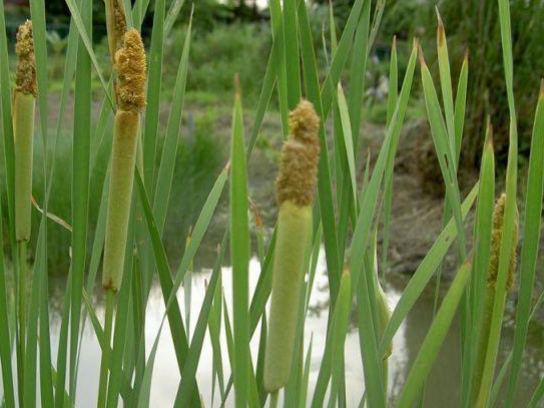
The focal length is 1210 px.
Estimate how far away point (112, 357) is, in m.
1.271
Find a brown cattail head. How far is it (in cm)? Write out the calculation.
Position in the image: (300, 157)
Edge pixels: (294, 202), (306, 100)
Span in the image = √((306 − 294)² + (202 − 100)²) = 103 px
Real span ≈ 8.5 cm
Distance = focal length × real span / span in the image = 1210 × 8.5 / 103 = 99.9 cm
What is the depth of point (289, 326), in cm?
104.0
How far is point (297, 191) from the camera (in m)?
0.995
